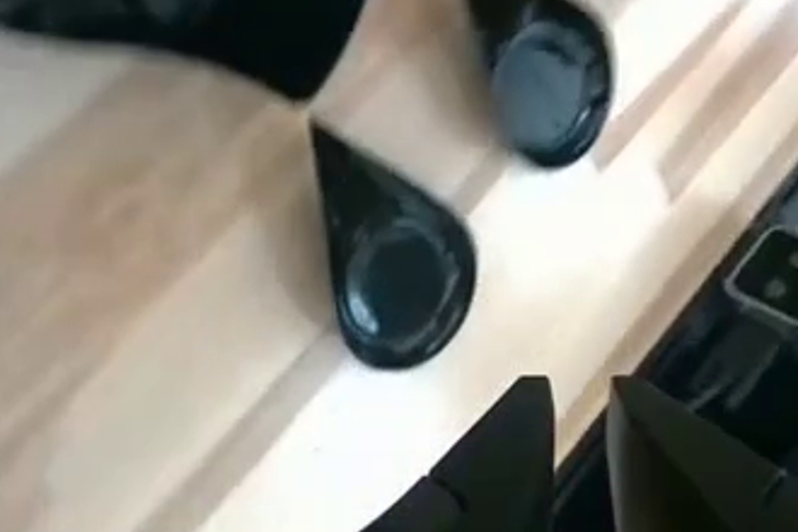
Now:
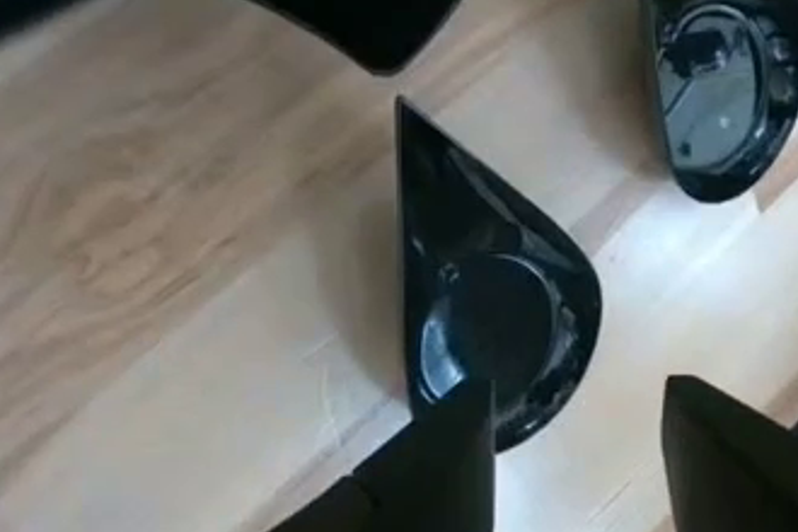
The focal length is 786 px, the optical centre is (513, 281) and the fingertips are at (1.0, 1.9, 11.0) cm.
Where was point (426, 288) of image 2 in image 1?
[345, 249]
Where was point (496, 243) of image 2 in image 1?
[394, 212]
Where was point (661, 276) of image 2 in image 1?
[524, 222]
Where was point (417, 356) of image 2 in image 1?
[343, 294]
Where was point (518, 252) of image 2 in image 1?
[411, 217]
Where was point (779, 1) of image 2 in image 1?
[580, 23]
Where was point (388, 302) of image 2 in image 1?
[318, 261]
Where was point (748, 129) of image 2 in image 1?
[574, 116]
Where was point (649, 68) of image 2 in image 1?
[489, 83]
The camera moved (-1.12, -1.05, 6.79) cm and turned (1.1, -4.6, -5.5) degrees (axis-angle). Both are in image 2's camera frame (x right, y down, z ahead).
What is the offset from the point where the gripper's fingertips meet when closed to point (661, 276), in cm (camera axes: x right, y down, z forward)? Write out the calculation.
Same point in image 1: (524, 222)
Lens distortion: small
With the camera's turn undone = (524, 222) rotated by (-1.1, 4.6, 5.5) degrees = (592, 241)
Parallax in x = 592 - 661 = -69 px
Pixels from centre = 592 - 513 = 79 px
Depth = (focal length * move right - pixels from centre * move ahead) / parallax = (786 * (-1.12) - 79 * 6.79) / (-69) = (-880.32 - 536.41) / (-69) = -1416.73 / (-69) = 20.5 cm
Right of the camera = (x - centre x) * depth / focal length = (661 - 513) * 20.5 / 786 = 3.9 cm
Down from the camera = (y - centre y) * depth / focal length = (276 - 281) * 20.5 / 786 = -0.1 cm
From the fingertips = (right, down, depth) - fingertips = (3.9, -0.1, 20.5) - (1.0, 1.9, 11.0) = (2.9, -2.0, 9.5) cm
Is that point where the fingertips would close? no
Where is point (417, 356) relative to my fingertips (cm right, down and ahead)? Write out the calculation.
Same point in image 1: (343, 294)
Lens distortion: small
With the camera's turn undone = (343, 294) rotated by (-1.1, 4.6, 5.5) degrees = (407, 296)
Parallax in y = 296 - 356 = -60 px
Pixels from centre = 296 - 281 = 15 px
Depth = (focal length * move down - pixels from centre * move ahead) / parallax = (786 * (-1.05) - 15 * 6.79) / (-60) = (-825.3 - 101.85) / (-60) = -927.15 / (-60) = 15.5 cm
Right of the camera = (x - centre x) * depth / focal length = (417 - 513) * 15.5 / 786 = -1.9 cm
Down from the camera = (y - centre y) * depth / focal length = (356 - 281) * 15.5 / 786 = 1.5 cm
From the fingertips = (right, down, depth) - fingertips = (-1.9, 1.5, 15.5) - (1.0, 1.9, 11.0) = (-2.9, -0.4, 4.5) cm
Is that point where the fingertips would close? no
